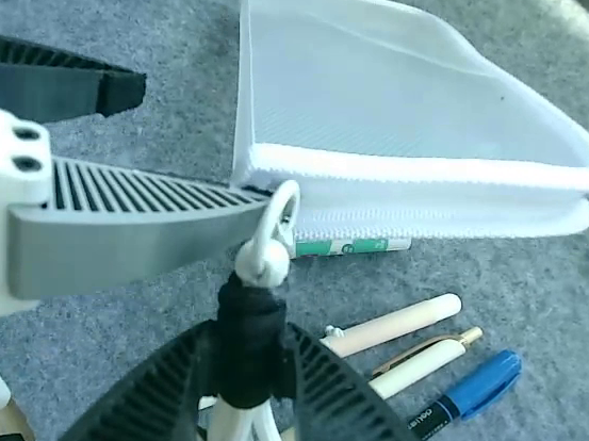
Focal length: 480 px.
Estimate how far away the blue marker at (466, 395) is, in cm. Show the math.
Actual size ~ 1.6 cm
Edge pixels: (457, 383), (478, 411)
Size in the image = sqrt((478 - 457)**2 + (411 - 383)**2) = 35 px
Depth = focal length * actual size / size in the image = 480 * 1.6 / 35 = 21.9 cm
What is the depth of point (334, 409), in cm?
9.3
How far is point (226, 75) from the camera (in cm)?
29.3
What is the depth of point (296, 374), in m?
0.105
